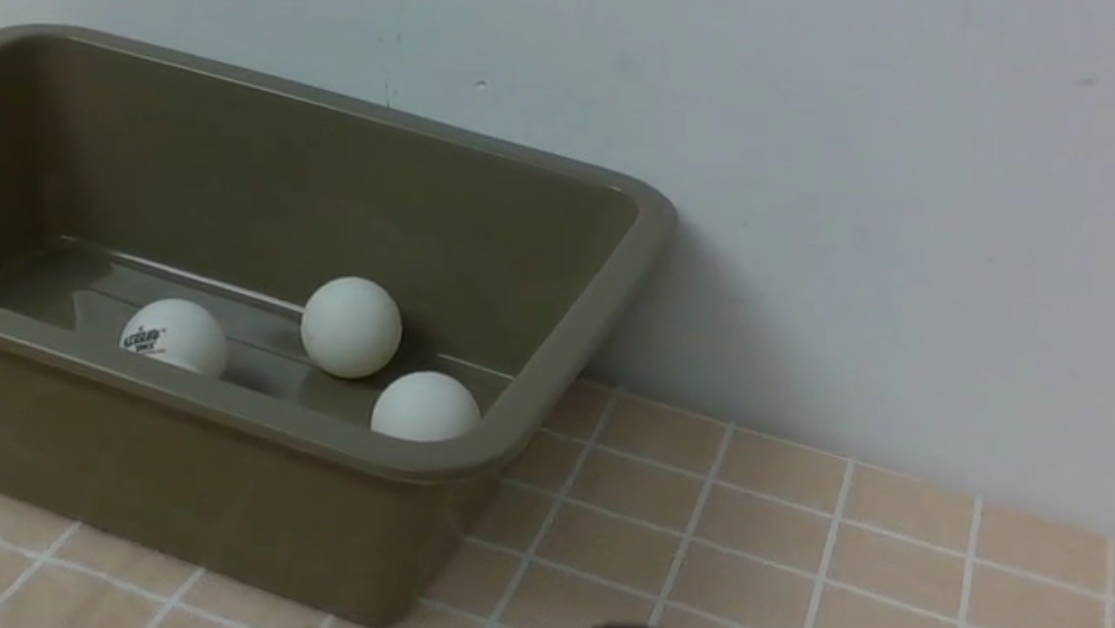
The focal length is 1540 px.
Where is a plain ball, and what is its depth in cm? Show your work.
Location: (171, 328)
Edges: (132, 317), (227, 348)
Span in pixels = sqrt((227 - 132)**2 + (348 - 317)**2) = 100 px
Actual span ~ 3.6 cm
Depth = focal length * actual span / span in pixels = 1540 * 3.6 / 100 = 55.4 cm
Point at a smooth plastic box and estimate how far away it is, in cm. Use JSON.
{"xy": [72, 174], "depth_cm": 68.1}
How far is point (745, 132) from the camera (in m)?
0.577
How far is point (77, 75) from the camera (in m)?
0.660
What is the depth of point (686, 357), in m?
0.632
